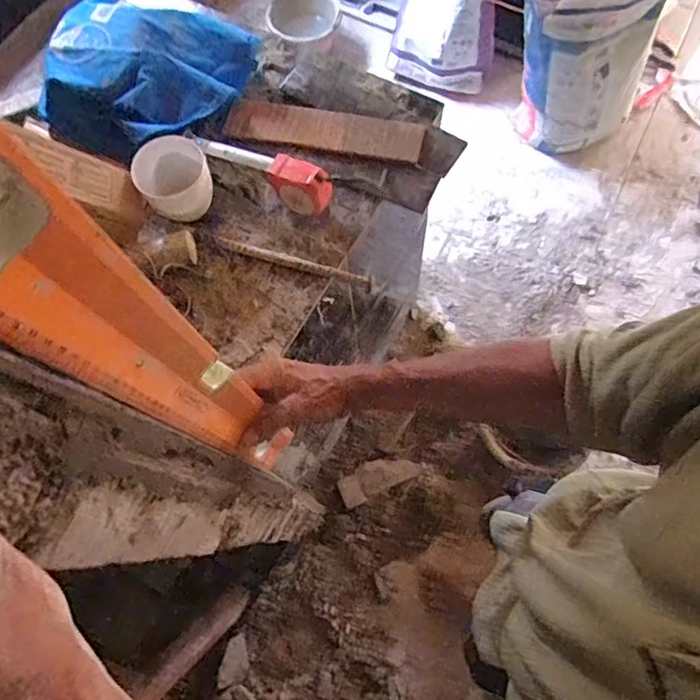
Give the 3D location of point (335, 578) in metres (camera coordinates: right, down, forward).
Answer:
(-0.036, 0.558, 1.278)

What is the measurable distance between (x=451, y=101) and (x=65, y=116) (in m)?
1.297

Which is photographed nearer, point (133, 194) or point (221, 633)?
point (133, 194)

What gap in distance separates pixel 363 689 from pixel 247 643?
287 mm

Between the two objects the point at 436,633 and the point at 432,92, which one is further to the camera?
the point at 432,92

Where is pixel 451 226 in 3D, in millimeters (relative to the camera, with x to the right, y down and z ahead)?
(314, -381, 1617)

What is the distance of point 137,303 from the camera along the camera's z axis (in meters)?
0.260

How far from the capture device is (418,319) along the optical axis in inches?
59.22

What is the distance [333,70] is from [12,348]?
77.8 centimetres

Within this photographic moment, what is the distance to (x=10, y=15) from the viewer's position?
3.050ft

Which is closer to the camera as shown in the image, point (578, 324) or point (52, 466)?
point (52, 466)

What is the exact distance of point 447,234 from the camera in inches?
63.26

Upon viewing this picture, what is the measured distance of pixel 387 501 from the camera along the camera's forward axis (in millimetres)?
1331

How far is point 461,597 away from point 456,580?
0.126ft

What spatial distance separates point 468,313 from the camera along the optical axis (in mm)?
1509

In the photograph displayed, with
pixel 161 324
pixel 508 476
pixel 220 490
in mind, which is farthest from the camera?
pixel 508 476

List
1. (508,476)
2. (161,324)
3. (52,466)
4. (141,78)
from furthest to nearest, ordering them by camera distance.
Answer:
(508,476)
(141,78)
(161,324)
(52,466)

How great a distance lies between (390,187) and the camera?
751 mm

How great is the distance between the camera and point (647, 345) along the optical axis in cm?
36.6

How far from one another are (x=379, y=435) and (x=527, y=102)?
3.643 feet

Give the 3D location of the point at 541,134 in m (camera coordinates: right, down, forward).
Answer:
(0.596, -0.670, 1.626)

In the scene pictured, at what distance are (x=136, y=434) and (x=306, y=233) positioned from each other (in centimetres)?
49.9

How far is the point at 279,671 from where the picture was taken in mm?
1207
